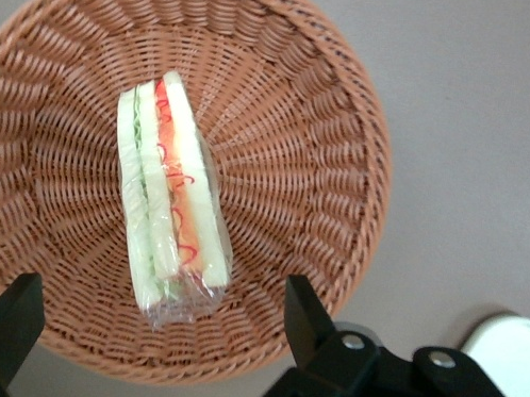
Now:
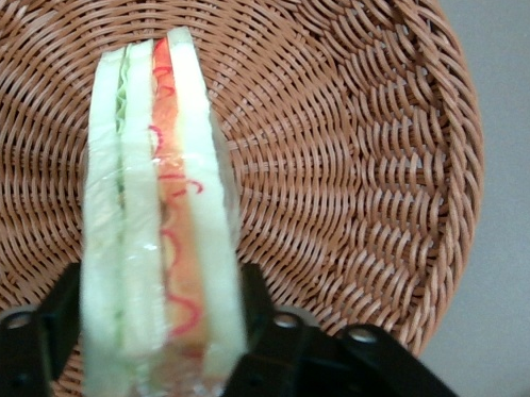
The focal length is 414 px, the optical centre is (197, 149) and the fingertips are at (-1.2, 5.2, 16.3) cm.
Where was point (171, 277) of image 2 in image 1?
[179, 234]
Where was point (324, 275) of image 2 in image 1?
[296, 234]
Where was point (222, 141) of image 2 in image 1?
[206, 148]
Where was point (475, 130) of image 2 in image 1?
[380, 124]
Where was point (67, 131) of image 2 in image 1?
[101, 149]
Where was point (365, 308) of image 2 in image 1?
[324, 254]
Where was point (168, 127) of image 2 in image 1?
[169, 143]
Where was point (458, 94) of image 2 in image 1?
[365, 101]
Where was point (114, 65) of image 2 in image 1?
[129, 102]
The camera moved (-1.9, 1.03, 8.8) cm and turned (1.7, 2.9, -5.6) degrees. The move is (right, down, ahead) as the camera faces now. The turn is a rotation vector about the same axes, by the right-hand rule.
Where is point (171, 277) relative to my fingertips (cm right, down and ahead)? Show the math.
Same point in image 1: (179, 234)
Lens distortion: small
Corrected for the turn = (179, 234) rotated by (-1.7, -2.9, 5.6) degrees = (149, 244)
Disparity in y = 244 − 277 = -33 px
Pixels from centre = 244 − 149 = 95 px
Depth = (focal length × move down − pixels from centre × move ahead) ÷ disparity = (414 × 1.03 − 95 × 8.8) ÷ (-33) = (426.42 − 836) ÷ (-33) = -409.58 ÷ (-33) = 12.4 cm
Right of the camera = (x − centre x) × depth ÷ focal length = (171 − 197) × 12.4 ÷ 414 = -0.8 cm
Down from the camera = (y − centre y) × depth ÷ focal length = (277 − 149) × 12.4 ÷ 414 = 3.8 cm
From the fingertips = (right, down, depth) − fingertips = (-0.8, 3.8, 12.4) − (-1.2, 5.2, 16.3) = (0.4, -1.4, -3.9) cm
If I closed now, would that point be between the fingertips? no
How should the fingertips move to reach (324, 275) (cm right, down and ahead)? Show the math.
Same point in image 1: (296, 234)
Lens distortion: small
Corrected for the turn = (296, 234) rotated by (-1.7, -2.9, 5.6) degrees = (265, 254)
Disparity in x = 265 − 324 = -59 px
Pixels from centre = 265 − 197 = 68 px
Depth = (focal length × move right − pixels from centre × move ahead) ÷ disparity = (414 × (-1.9) − 68 × 8.8) ÷ (-59) = (-786.6 − 598.4) ÷ (-59) = -1385 ÷ (-59) = 23.5 cm
Right of the camera = (x − centre x) × depth ÷ focal length = (324 − 197) × 23.5 ÷ 414 = 7.2 cm
Down from the camera = (y − centre y) × depth ÷ focal length = (275 − 149) × 23.5 ÷ 414 = 7.2 cm
From the fingertips = (right, down, depth) − fingertips = (7.2, 7.2, 23.5) − (-1.2, 5.2, 16.3) = (8.4, 2.0, 7.2) cm
If I closed now, would that point be between the fingertips? no
